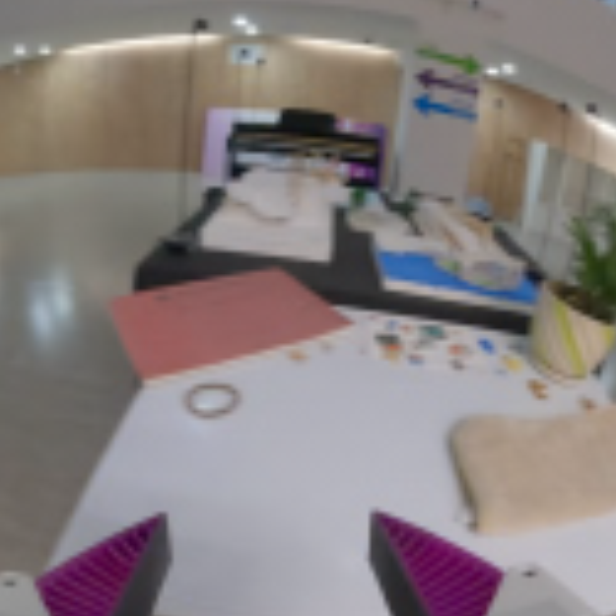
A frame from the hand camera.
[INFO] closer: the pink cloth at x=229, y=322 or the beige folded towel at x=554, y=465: the beige folded towel
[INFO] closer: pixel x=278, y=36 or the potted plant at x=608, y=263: the potted plant at x=608, y=263
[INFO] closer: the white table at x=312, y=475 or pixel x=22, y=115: the white table at x=312, y=475
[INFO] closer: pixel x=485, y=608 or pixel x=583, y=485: pixel x=485, y=608
